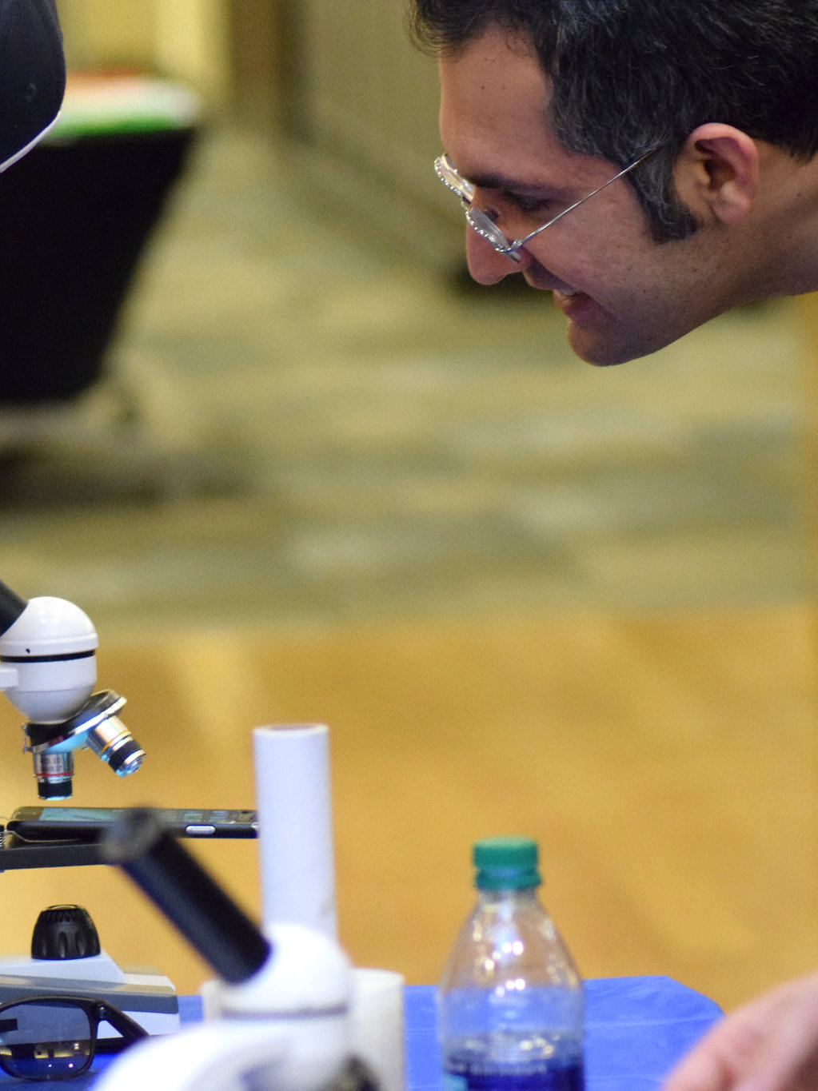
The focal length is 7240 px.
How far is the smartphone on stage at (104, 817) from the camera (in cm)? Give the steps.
Endpoints: (6, 824), (257, 824)
True size ~ 14.2 cm
Size in pixels = 257 - 6 = 251 px
Distance from the camera = focal length * true size / size in pixels = 7240 * 14.2 / 251 = 409.6 cm
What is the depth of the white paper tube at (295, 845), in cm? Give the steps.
Endpoints: (291, 724), (299, 925)
True size ~ 10.3 cm
Size in pixels = sqrt((299 - 291)**2 + (925 - 724)**2) = 201 px
Distance from the camera = focal length * true size / size in pixels = 7240 * 10.3 / 201 = 371.0 cm
